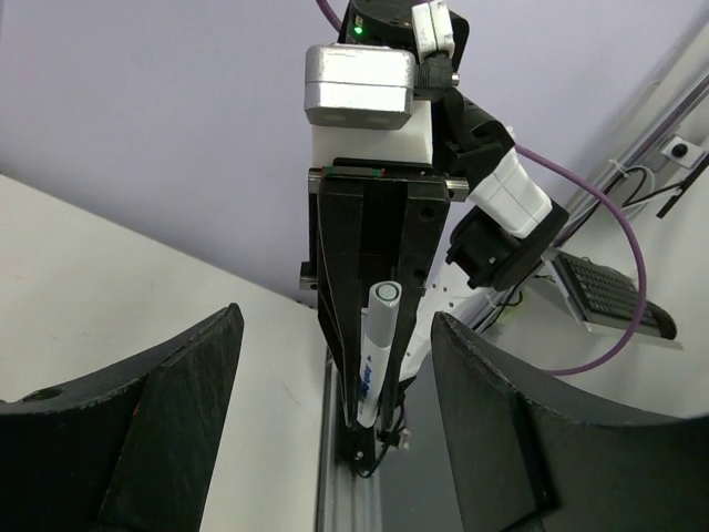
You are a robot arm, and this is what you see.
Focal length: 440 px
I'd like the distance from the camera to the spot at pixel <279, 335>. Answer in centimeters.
80.9 centimeters
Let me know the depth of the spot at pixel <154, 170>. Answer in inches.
31.6 inches
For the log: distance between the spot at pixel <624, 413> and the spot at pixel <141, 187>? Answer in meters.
0.893 meters
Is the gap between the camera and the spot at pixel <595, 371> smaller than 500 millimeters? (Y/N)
N
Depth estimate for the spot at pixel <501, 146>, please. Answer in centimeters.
31.3 centimeters
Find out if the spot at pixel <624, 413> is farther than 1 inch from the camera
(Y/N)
Y
